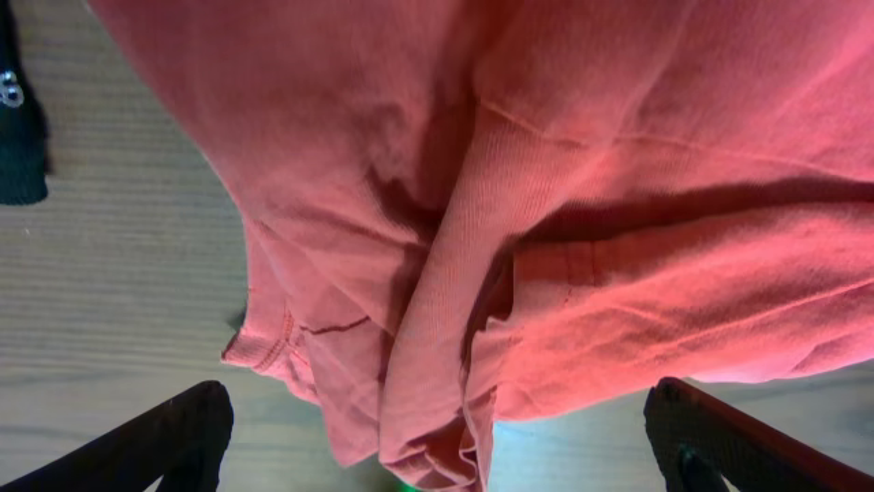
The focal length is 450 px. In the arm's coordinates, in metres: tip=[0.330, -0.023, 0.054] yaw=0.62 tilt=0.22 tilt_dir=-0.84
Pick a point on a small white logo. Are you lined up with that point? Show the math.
Small white logo: pixel (10, 89)
Spot straight below the gripper: (435, 317)
Offset right in the image ≈ -0.107 m
Offset up in the image ≈ 0.046 m
Image right, in the arm's axes = (cos(yaw), sin(yaw)) = (cos(0.62), sin(0.62)) = (0.814, 0.581)
Image up, in the arm's axes = (-sin(yaw), cos(yaw)) = (-0.581, 0.814)
Move = offset right × image right + offset up × image up = -0.107 × (0.814, 0.581) + 0.046 × (-0.581, 0.814) = (-0.114, -0.025) m
New position = tip + move = (0.330, -0.023) + (-0.114, -0.025) = (0.216, -0.048) m
Distance to move = √((-0.114)² + (-0.025)²) = 0.117 m
Lined up (within 0.02 m)? 0.117 ≥ 0.02, so no
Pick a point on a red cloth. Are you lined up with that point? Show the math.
Red cloth: pixel (551, 186)
Spot straight below the gripper: (435, 317)
Offset right in the image ≈ 0.023 m
Offset up in the image ≈ 0.039 m
Image right, in the arm's axes = (cos(yaw), sin(yaw)) = (cos(0.62), sin(0.62)) = (0.814, 0.581)
Image up, in the arm's axes = (-sin(yaw), cos(yaw)) = (-0.581, 0.814)
Move = offset right × image right + offset up × image up = 0.023 × (0.814, 0.581) + 0.039 × (-0.581, 0.814) = (-0.004, 0.045) m
New position = tip + move = (0.330, -0.023) + (-0.004, 0.045) = (0.326, 0.022) m
Distance to move = √((-0.004)² + 0.045²) = 0.045 m
Lined up (within 0.02 m)? 0.045 ≥ 0.02, so no
